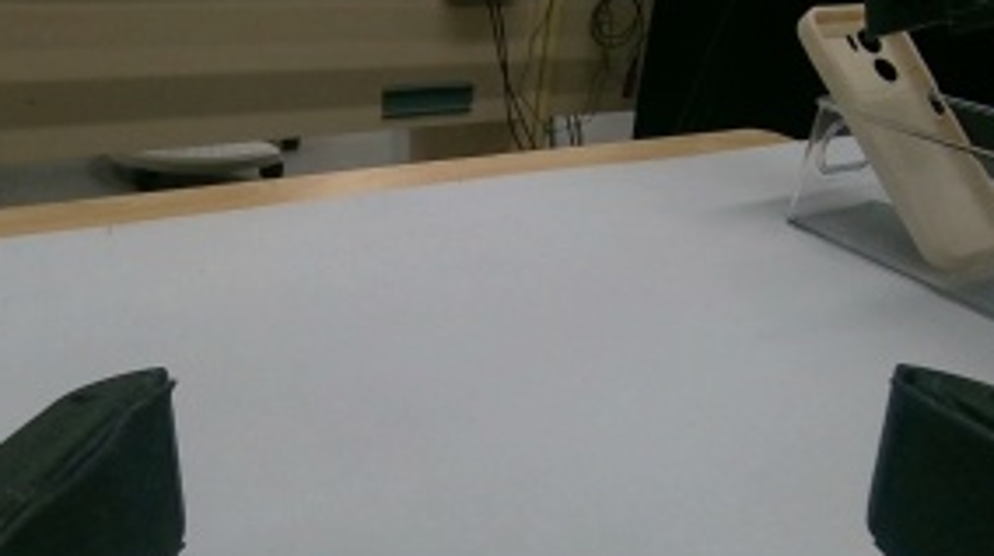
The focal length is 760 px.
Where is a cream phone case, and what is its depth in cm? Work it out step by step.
Location: (957, 222)
Edge pixels: (836, 7), (980, 259)
Size in the image = √((980 - 836)² + (259 - 7)²) = 290 px
Physical size ≈ 16.8 cm
Distance from the camera = focal length × physical size / size in the image = 760 × 16.8 / 290 = 44.0 cm
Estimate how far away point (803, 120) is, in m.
1.369
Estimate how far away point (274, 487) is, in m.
0.235
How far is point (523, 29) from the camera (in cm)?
159.7
